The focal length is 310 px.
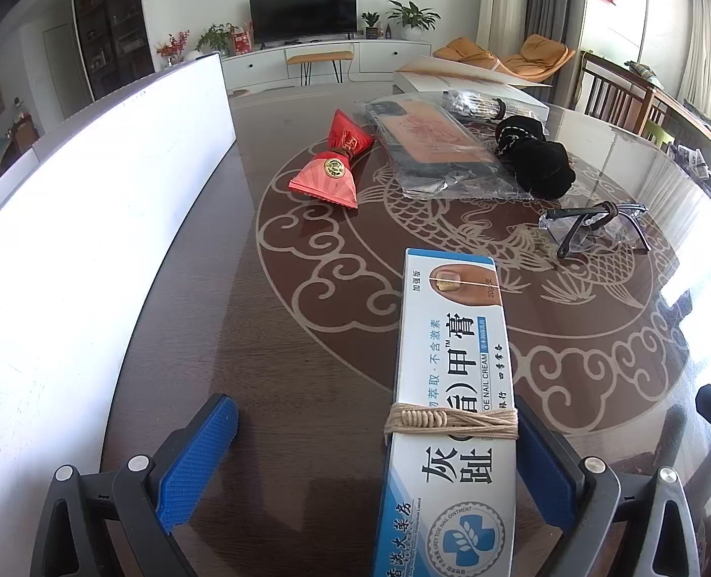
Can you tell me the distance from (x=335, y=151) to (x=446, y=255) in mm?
127

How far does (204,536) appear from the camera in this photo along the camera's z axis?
0.261ft

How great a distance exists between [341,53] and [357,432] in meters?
2.626

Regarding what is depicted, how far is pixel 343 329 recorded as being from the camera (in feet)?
0.453

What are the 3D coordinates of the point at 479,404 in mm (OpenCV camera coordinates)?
(40, 37, 89)

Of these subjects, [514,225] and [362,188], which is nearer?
[514,225]

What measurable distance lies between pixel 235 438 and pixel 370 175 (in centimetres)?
19.3

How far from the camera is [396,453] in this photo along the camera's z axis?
0.262ft

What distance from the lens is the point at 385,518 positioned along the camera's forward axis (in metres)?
0.067

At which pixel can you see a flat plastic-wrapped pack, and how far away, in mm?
(440,149), 223 mm

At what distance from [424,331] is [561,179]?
0.189 meters

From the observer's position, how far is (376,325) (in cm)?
13.9

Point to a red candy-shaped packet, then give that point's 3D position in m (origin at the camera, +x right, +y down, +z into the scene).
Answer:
(333,167), at (-0.014, -0.077, 0.188)

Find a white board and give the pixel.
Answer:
[94, 202]

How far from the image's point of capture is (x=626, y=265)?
0.164m

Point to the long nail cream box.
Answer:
(456, 497)

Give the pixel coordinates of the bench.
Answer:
(320, 57)

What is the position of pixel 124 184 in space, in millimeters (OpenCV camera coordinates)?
(-124, -58, 127)

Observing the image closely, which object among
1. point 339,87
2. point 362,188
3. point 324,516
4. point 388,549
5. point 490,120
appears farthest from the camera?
point 339,87

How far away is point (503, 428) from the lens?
81 mm

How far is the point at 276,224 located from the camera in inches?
7.40

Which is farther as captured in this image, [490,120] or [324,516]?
[490,120]

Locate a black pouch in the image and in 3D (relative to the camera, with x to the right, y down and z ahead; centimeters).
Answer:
(535, 158), at (13.5, -10.1, 19.3)
